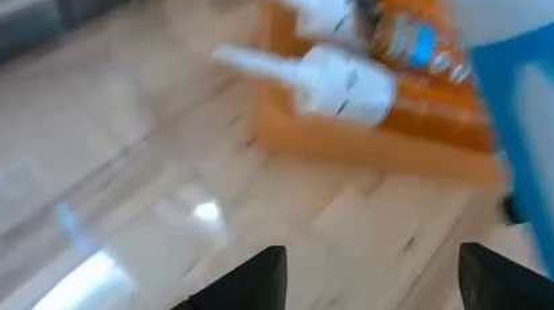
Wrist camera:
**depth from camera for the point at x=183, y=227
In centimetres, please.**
31.6 cm

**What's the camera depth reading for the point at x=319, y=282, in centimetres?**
32.3 cm

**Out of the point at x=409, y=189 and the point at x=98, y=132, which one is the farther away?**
The point at x=409, y=189

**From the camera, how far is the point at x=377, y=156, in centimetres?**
35.5 cm

